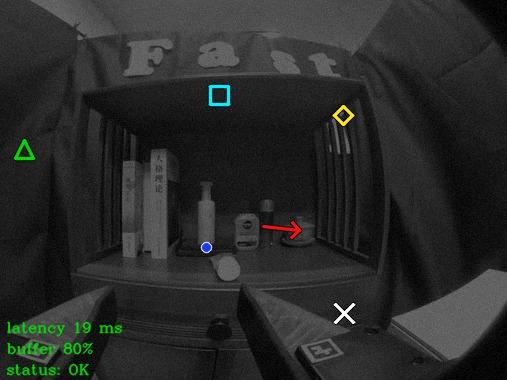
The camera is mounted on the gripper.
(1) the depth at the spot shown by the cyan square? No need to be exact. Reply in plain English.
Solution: It's about 46 cm away.
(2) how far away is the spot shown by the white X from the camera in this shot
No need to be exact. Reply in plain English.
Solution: Approximately 36 cm.
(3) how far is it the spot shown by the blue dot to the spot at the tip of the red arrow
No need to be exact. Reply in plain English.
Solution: Straight line: 24 cm.
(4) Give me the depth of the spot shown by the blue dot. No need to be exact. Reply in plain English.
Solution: It's about 53 cm away.
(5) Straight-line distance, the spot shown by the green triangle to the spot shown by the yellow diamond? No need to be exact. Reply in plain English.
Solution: I'd say 108 cm.
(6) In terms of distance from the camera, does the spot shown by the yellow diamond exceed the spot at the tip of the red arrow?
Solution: No.
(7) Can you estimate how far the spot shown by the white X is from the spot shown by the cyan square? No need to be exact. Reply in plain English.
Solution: My estimate is 52 cm.
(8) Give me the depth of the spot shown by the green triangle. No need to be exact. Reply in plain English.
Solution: Looks like 64 cm.
